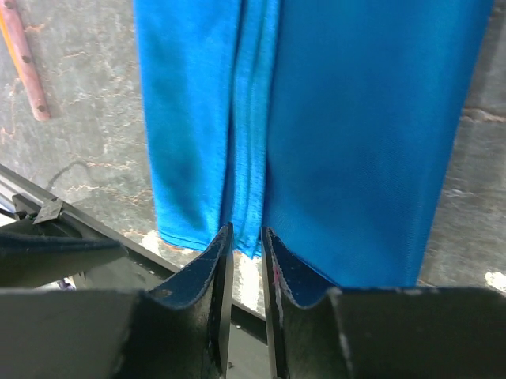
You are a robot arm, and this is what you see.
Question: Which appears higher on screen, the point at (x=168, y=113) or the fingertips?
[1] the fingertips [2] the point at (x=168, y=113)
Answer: 2

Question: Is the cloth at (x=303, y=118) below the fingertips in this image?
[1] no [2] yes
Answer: 1

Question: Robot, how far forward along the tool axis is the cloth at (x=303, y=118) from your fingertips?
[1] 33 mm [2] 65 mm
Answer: 1

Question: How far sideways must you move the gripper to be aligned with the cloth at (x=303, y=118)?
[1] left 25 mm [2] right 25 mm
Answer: 2

